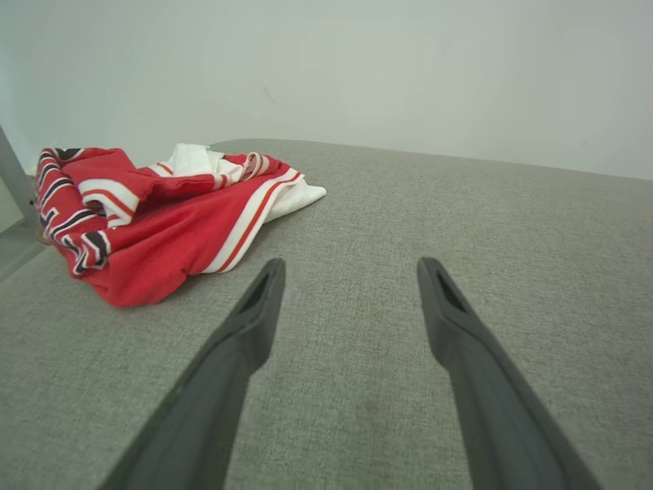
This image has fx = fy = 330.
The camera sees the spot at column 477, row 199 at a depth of 314 mm.
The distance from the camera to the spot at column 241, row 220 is 238 mm.
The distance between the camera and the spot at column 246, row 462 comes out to 159 mm.
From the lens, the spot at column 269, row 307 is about 89 mm away.
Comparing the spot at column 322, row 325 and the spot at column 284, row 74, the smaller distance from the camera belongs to the spot at column 322, row 325.
